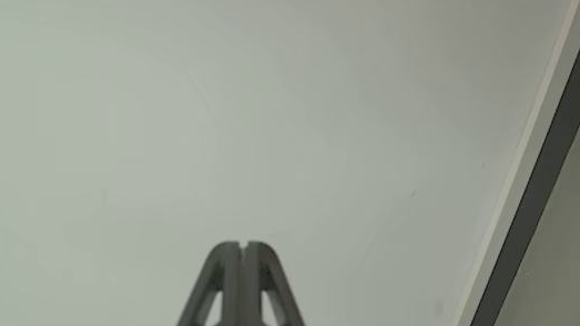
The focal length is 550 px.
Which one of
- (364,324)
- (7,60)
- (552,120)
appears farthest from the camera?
(364,324)

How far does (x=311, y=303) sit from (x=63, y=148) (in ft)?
1.366

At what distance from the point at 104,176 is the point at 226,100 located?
185 mm

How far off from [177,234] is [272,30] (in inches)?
11.65

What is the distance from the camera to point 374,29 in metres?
0.652

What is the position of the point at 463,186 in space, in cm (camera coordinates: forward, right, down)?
(75.8, 23.3, 3.3)

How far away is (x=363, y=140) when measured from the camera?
2.327ft

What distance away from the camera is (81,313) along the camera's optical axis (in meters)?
0.768

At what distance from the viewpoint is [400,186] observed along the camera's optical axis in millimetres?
746

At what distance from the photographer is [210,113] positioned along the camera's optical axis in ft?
2.187

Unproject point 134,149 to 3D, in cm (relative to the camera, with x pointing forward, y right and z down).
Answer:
(67.2, -19.5, -1.8)

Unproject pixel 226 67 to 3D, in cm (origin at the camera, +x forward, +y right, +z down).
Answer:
(64.6, -7.5, -11.1)

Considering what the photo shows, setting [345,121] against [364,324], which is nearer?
[345,121]

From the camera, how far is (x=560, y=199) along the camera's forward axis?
76.3 centimetres

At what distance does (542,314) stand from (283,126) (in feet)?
1.494

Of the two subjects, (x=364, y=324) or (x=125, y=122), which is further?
(x=364, y=324)

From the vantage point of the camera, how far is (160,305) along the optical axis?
0.780m

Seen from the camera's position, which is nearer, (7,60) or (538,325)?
(7,60)

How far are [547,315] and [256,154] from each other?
46.4 centimetres

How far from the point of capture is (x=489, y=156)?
2.440 feet

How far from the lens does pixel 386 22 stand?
0.650 m

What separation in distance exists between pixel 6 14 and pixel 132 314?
1.438 ft

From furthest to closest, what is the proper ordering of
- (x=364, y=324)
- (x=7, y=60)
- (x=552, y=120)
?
(x=364, y=324), (x=552, y=120), (x=7, y=60)
